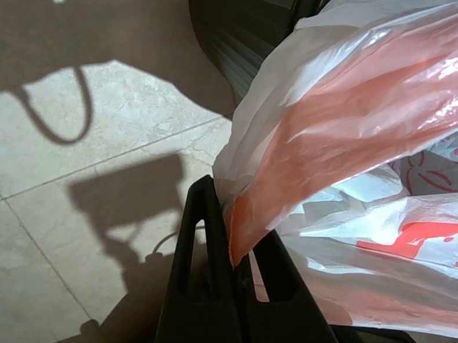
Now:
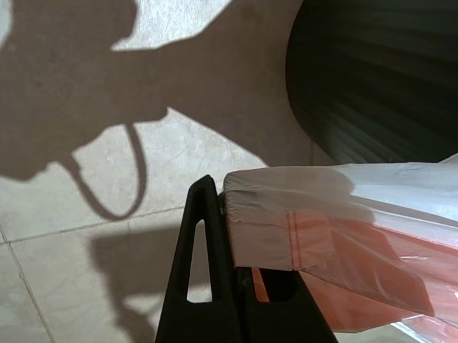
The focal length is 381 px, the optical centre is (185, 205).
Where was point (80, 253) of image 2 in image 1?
[63, 199]
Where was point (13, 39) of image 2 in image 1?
out of view
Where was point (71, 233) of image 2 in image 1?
[52, 184]
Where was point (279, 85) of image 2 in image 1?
[190, 36]
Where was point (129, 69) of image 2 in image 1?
[66, 44]
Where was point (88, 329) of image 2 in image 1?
[84, 260]
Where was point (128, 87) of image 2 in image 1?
[68, 59]
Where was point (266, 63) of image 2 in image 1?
[174, 19]
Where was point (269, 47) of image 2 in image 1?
[174, 6]
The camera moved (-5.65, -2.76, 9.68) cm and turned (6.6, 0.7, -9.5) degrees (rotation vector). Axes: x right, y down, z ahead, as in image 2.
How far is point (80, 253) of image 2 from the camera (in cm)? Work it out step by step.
In image 1: (63, 199)
Lens distortion: small
With the camera's turn undone = (63, 199) rotated by (-6.6, -0.7, 9.5) degrees = (57, 222)
Disparity in y = 222 - 253 = -31 px
Pixels from centre = 222 - 205 = 17 px
Depth = (focal length × move down - pixels from centre × move ahead) / disparity = (381 × (-2.76) - 17 × 9.68) / (-31) = (-1051.56 - 164.56) / (-31) = -1216.12 / (-31) = 39.2 cm
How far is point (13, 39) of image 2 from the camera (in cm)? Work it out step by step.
In image 1: out of view, so can't triangulate
Estimated depth ≈ 28.1 cm
